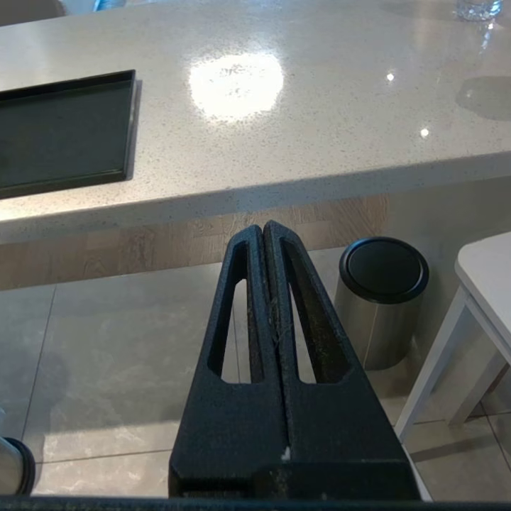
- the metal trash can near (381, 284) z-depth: 103.1 cm
